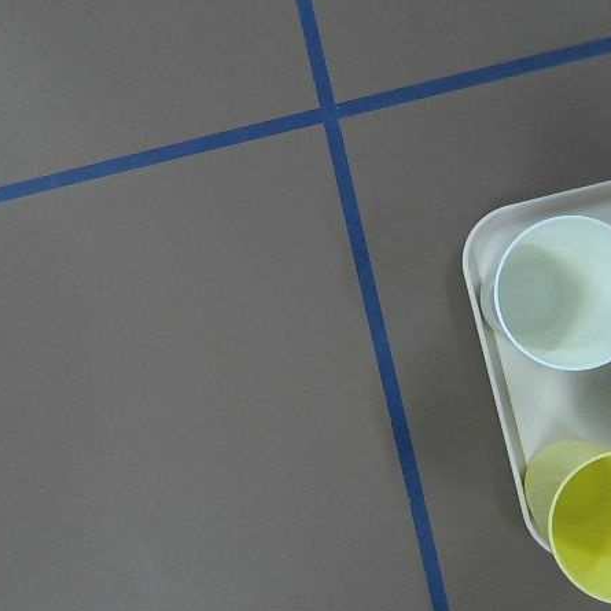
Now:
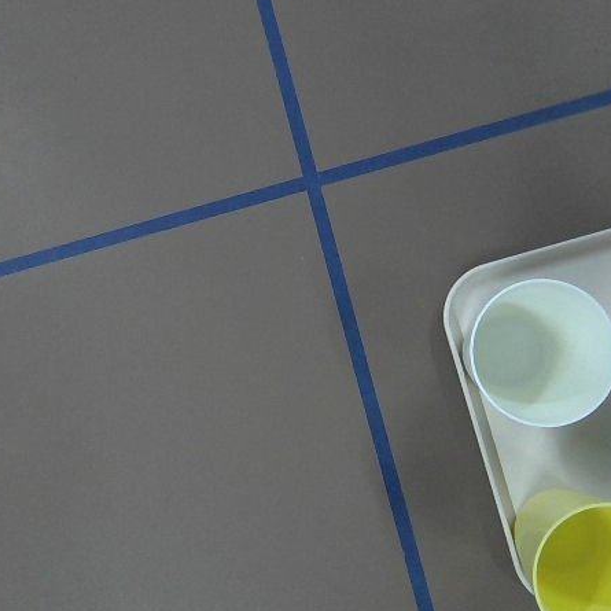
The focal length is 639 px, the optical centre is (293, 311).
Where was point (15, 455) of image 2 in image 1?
[10, 389]
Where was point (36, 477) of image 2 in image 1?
[31, 412]
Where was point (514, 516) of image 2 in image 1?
[525, 467]
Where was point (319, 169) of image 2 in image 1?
[337, 101]
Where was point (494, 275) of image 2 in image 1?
[516, 219]
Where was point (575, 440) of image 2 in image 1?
[592, 392]
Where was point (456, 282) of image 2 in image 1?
[477, 223]
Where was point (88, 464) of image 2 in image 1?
[86, 401]
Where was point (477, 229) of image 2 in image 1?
[500, 170]
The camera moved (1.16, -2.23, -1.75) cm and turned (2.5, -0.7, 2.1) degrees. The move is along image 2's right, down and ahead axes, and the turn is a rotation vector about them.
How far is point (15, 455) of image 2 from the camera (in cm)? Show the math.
Same point in image 1: (10, 389)
Lens distortion: small
Without the rotation = (10, 389) rotated by (-2.5, 0.7, -2.1) degrees = (21, 427)
Parallax in y = 427 - 455 = -28 px
Pixels from centre = 427 - 311 = 116 px
Depth = (focal length * move down - pixels from centre * move ahead) / parallax = (639 * (-2.23) - 116 * (-1.75)) / (-28) = (-1424.97 - (-203)) / (-28) = -1221.97 / (-28) = 43.6 cm
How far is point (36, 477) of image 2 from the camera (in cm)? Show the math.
Same point in image 1: (31, 412)
Lens distortion: small
Without the rotation = (31, 412) rotated by (-2.5, 0.7, -2.1) degrees = (42, 450)
Parallax in y = 450 - 477 = -27 px
Pixels from centre = 450 - 311 = 139 px
Depth = (focal length * move down - pixels from centre * move ahead) / parallax = (639 * (-2.23) - 139 * (-1.75)) / (-27) = (-1424.97 - (-243.25)) / (-27) = -1181.72 / (-27) = 43.8 cm
